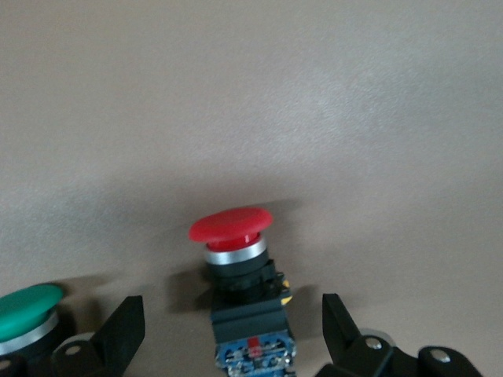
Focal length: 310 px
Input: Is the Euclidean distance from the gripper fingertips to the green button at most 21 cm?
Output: Yes
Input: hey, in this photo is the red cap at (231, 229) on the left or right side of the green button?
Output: right
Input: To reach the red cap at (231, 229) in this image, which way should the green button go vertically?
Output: up
